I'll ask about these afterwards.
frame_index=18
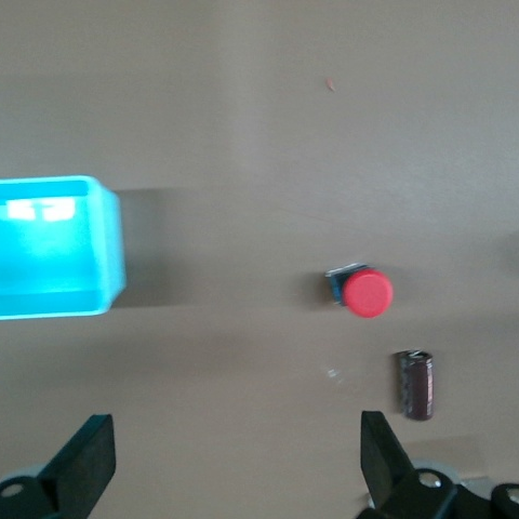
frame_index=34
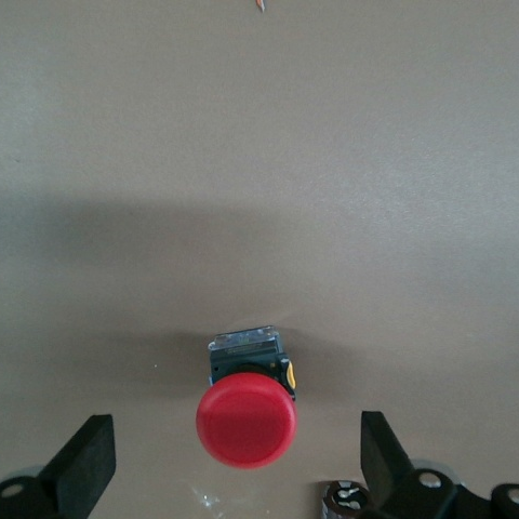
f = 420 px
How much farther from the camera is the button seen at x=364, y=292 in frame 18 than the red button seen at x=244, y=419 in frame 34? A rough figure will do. 17 cm.
